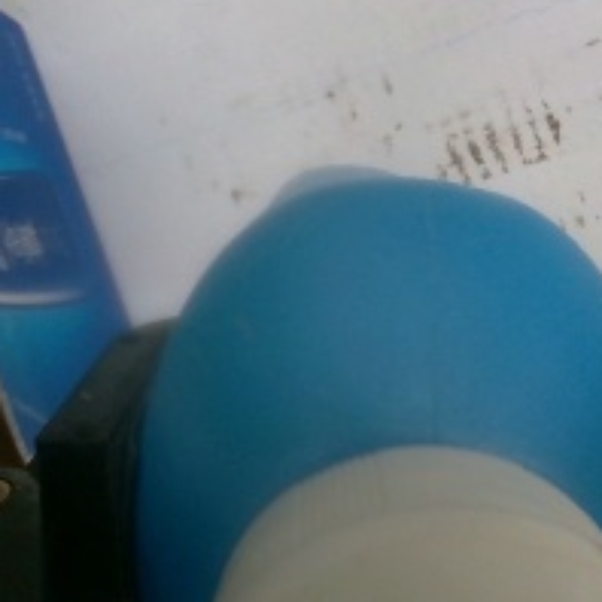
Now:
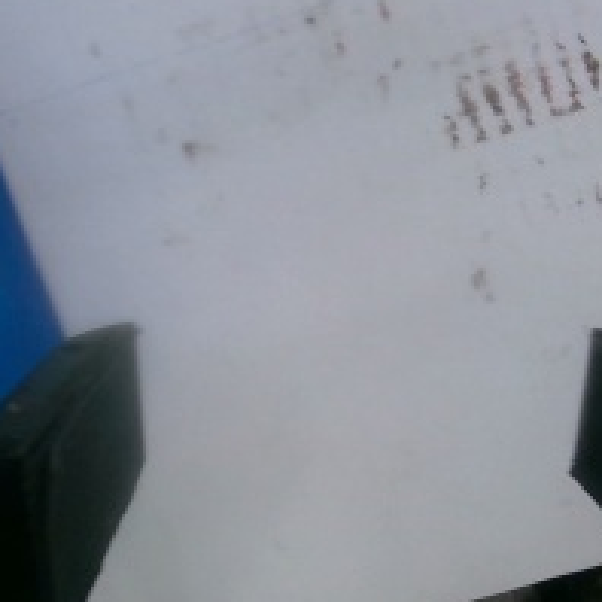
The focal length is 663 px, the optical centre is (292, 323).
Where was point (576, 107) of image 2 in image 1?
[542, 158]
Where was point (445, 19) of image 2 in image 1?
[436, 91]
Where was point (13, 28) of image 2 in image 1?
[102, 105]
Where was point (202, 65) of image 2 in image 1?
[246, 130]
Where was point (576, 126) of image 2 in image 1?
[542, 172]
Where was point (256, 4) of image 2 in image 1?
[288, 83]
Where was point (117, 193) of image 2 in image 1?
[180, 229]
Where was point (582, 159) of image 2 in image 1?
[548, 198]
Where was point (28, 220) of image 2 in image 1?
[111, 251]
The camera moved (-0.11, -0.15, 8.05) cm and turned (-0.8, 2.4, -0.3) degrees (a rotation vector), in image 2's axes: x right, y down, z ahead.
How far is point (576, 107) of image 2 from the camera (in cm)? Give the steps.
Match in image 1: (542, 158)
Lens distortion: small
With the camera's turn undone = (542, 158) rotated by (0.8, -2.4, 0.3) degrees = (512, 152)
Parallax in x = 512 - 576 = -64 px
Pixels from centre = 512 - 292 = 220 px
Depth = (focal length × move right - pixels from centre × move ahead) / parallax = (663 × (-0.11) - 220 × 8.05) / (-64) = (-72.93 - 1771) / (-64) = -1843.93 / (-64) = 28.8 cm
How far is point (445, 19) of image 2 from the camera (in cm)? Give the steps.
Match in image 1: (436, 91)
Lens distortion: small
With the camera's turn undone = (436, 91) rotated by (0.8, -2.4, 0.3) degrees = (409, 83)
Parallax in y = 83 - 19 = 64 px
Pixels from centre = 83 - 323 = -240 px
Depth = (focal length × move down - pixels from centre × move ahead) / parallax = (663 × (-0.15) - (-240) × 8.05) / 64 = (-99.45 - (-1932)) / 64 = 1832.55 / 64 = 28.6 cm
